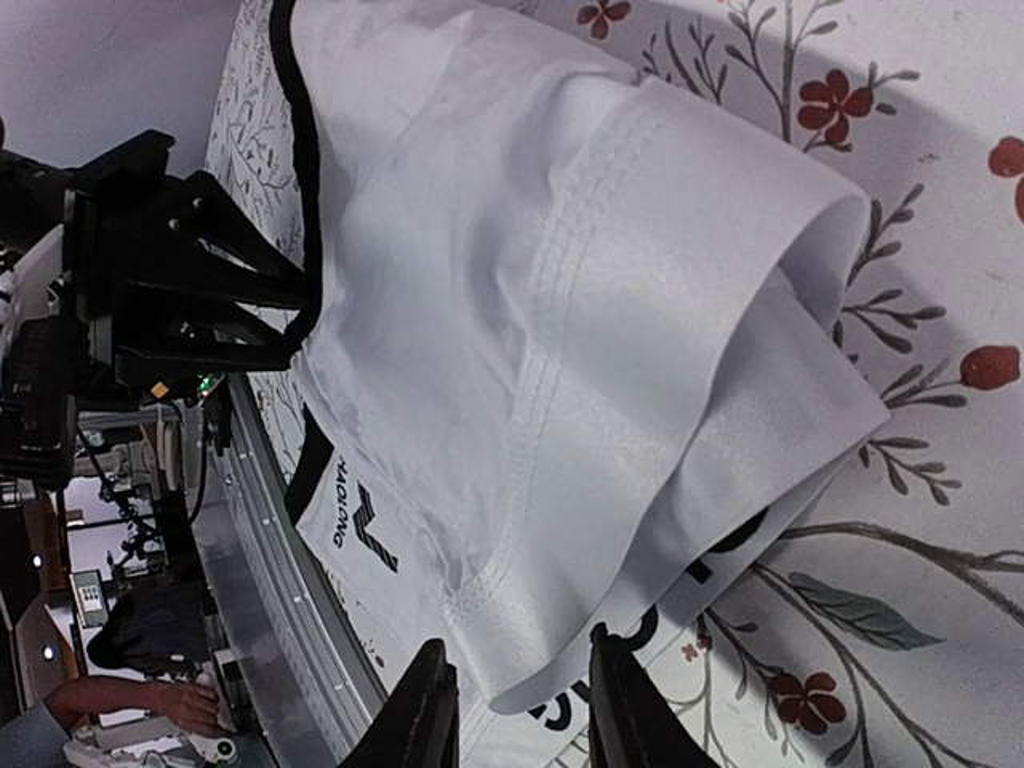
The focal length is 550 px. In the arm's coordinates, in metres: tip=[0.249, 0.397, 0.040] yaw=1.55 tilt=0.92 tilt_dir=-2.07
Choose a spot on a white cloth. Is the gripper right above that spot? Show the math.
White cloth: pixel (556, 236)
Where the gripper would land: (548, 646)
Offset right in the picture ~ 0.017 m
Offset up in the picture ~ 0.072 m
Picture right, in the arm's axes = (cos(yaw), sin(yaw)) = (cos(1.55), sin(1.55)) = (0.021, 1.000)
Picture up, in the arm's axes = (-sin(yaw), cos(yaw)) = (-1.000, 0.021)
Move = offset right * picture right + offset up * picture up = 0.017 * (0.021, 1.000) + 0.072 * (-1.000, 0.021) = (-0.072, 0.019) m
Goal = tip + move = (0.249, 0.397) + (-0.072, 0.019) = (0.177, 0.416) m
Distance to move = sqrt((-0.072)**2 + 0.019**2) = 0.074 m
Lined up (within 0.02 m)? 0.074 >= 0.02, so no
